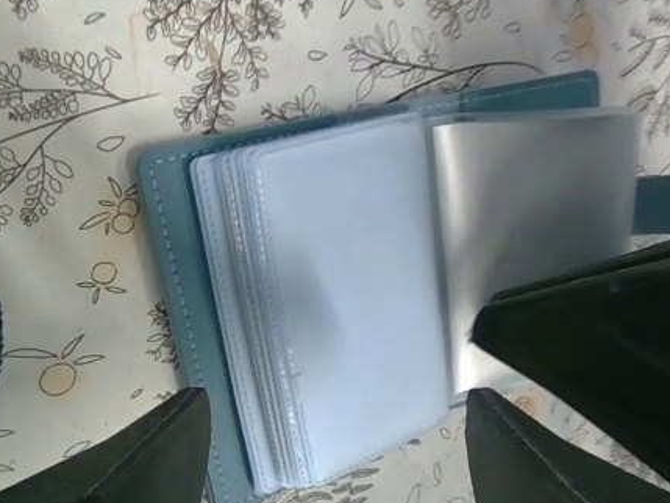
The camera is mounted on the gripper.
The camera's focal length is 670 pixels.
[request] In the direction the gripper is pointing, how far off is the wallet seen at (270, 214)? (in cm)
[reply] Approx. 4.5 cm.
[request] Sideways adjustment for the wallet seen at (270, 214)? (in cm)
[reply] 1.8 cm left.
